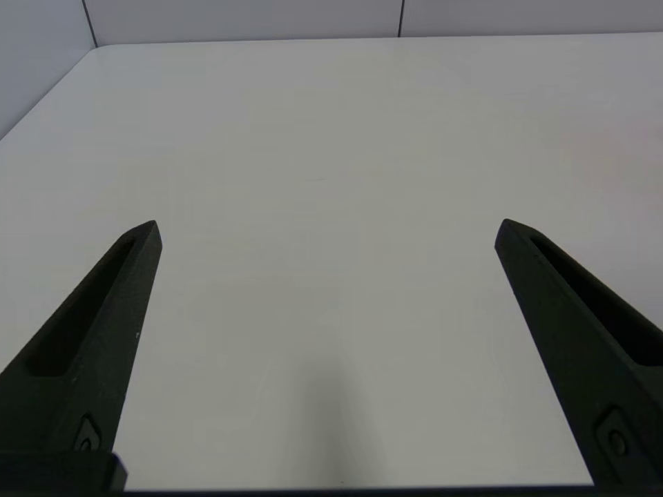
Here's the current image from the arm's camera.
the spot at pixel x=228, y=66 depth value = 0.514 m
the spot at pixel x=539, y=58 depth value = 0.538 m
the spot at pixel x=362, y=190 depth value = 0.325 m
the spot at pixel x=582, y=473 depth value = 0.180 m
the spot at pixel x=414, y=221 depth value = 0.299 m
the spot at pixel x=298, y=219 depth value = 0.298 m
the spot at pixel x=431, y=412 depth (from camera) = 0.197 m
